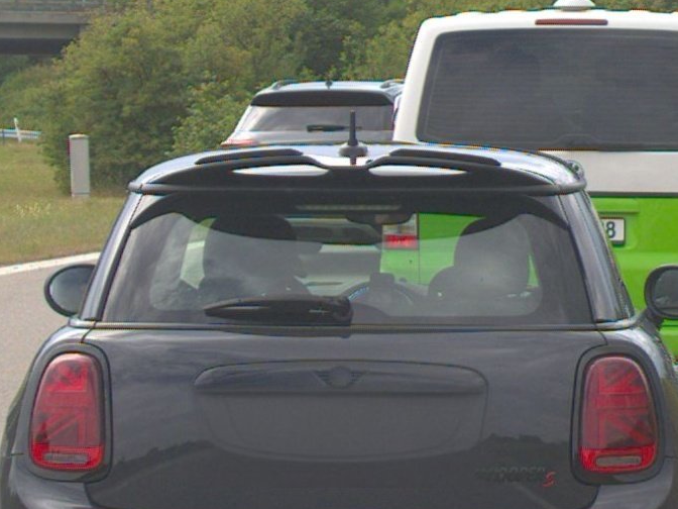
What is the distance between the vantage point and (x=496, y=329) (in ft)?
25.9

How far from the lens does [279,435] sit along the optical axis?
793 cm

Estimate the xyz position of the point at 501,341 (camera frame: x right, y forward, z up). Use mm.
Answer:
(380, 8039, -202)

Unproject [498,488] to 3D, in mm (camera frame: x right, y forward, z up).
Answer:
(367, 7950, -531)

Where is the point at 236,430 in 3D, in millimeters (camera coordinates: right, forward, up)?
(-233, 7860, -397)

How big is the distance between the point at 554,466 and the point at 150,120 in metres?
61.7

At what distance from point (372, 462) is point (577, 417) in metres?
0.48

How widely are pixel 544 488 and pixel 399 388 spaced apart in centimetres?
40

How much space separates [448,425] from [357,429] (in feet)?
0.71

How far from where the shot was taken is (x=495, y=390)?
7836mm

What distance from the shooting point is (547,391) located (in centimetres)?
794

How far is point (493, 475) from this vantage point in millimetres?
7841

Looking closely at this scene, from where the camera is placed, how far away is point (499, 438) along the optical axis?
312 inches

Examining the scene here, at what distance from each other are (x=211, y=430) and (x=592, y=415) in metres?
0.87

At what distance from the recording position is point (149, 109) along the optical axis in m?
69.7

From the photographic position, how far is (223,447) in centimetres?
789

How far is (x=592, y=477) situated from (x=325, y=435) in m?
0.62

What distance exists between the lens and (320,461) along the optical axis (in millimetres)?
7802
